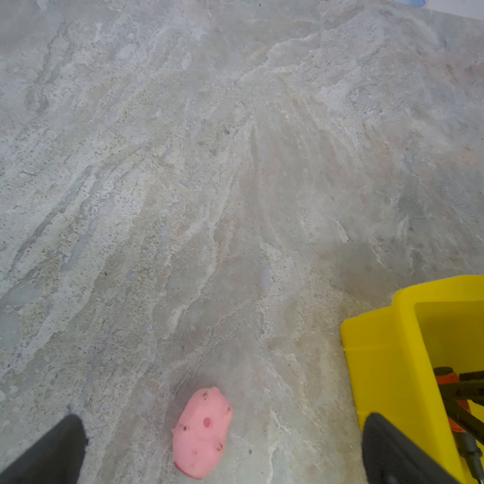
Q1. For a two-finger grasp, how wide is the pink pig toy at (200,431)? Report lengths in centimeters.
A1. 2.9

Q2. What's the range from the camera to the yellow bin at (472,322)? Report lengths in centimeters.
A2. 26.0

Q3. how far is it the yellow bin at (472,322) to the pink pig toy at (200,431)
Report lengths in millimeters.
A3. 258

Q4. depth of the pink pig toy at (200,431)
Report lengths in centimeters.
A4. 16.4

